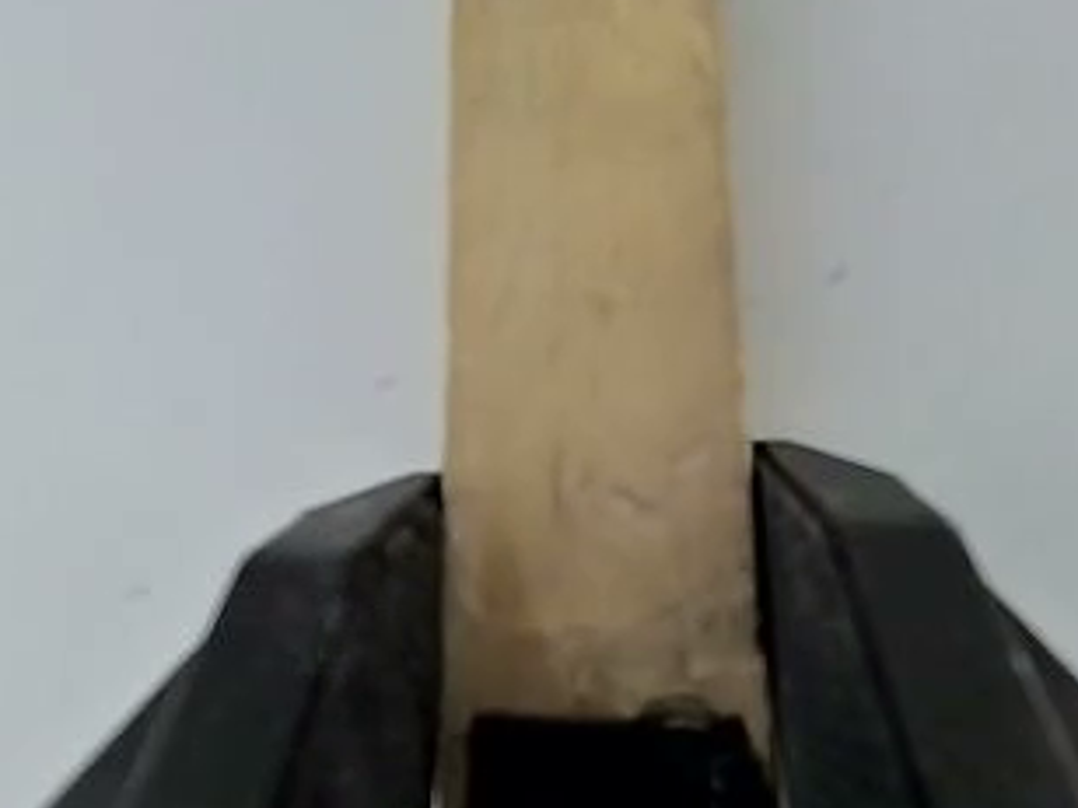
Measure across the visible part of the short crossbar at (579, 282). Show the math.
Real span ≈ 2.6 cm
Endpoints: (448, 293), (734, 271)
Span in the image = √((734 - 448)² + (293 - 271)²) = 287 px
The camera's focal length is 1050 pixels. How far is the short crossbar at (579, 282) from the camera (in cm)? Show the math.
Depth = focal length · real span / span in the image = 1050 · 2.6 / 287 = 9.5 cm
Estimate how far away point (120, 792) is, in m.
0.061
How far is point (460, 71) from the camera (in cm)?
10.5
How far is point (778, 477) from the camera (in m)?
0.085
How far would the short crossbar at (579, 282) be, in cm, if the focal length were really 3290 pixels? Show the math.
Depth = focal length · real span / span in the image = 3290 · 2.6 / 287 = 29.8 cm
